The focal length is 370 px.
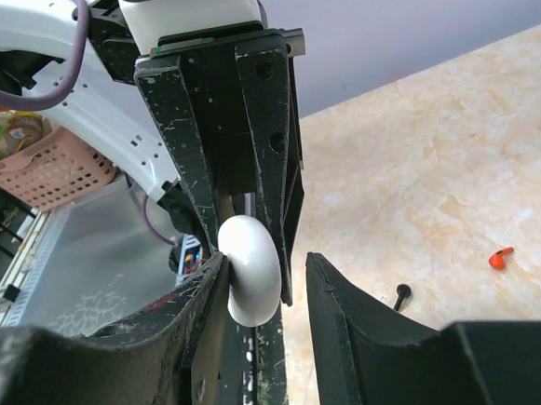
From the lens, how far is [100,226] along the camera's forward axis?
773mm

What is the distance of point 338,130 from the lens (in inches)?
25.83

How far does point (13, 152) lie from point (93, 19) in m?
0.667

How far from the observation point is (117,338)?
0.217ft

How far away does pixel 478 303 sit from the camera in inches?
14.51

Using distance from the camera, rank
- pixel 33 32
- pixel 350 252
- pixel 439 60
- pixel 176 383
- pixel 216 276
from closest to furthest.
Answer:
pixel 176 383 → pixel 216 276 → pixel 33 32 → pixel 350 252 → pixel 439 60

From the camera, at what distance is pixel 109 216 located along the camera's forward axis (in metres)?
0.783

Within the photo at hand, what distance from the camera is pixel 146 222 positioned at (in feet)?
2.321

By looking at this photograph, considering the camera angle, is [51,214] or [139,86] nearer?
[139,86]

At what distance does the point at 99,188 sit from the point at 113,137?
0.487 meters

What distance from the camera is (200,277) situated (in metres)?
0.112

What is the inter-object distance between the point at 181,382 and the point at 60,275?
2.500 ft

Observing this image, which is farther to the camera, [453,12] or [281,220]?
[453,12]

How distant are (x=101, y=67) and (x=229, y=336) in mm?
339

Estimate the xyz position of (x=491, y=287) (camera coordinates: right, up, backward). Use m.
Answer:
(0.233, -0.089, -0.374)

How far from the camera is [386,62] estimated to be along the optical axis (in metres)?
0.712

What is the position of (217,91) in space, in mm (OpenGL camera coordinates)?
(-25, 53, -176)

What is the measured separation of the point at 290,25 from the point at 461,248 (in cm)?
48.3

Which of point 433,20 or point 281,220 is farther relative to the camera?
point 433,20

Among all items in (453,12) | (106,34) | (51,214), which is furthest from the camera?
(51,214)

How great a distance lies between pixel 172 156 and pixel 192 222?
31.9 cm

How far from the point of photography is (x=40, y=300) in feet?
2.250

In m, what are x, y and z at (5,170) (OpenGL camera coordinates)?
(-0.581, 0.069, -0.806)
